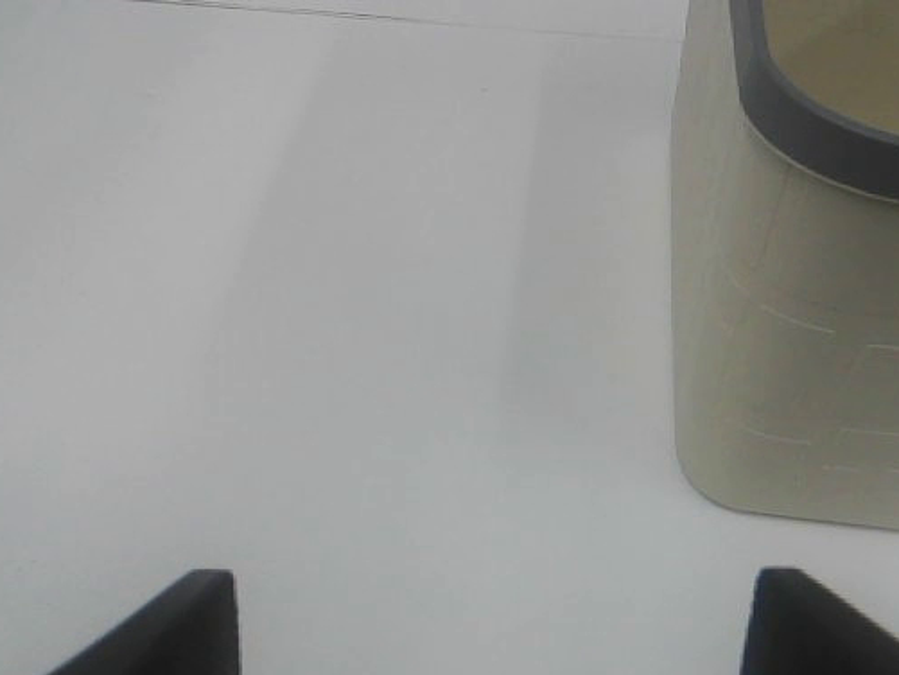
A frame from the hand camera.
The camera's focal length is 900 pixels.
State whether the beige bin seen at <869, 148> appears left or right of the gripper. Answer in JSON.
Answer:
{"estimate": "right"}
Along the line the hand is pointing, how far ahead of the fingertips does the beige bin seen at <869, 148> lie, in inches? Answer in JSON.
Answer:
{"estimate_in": 6.3}
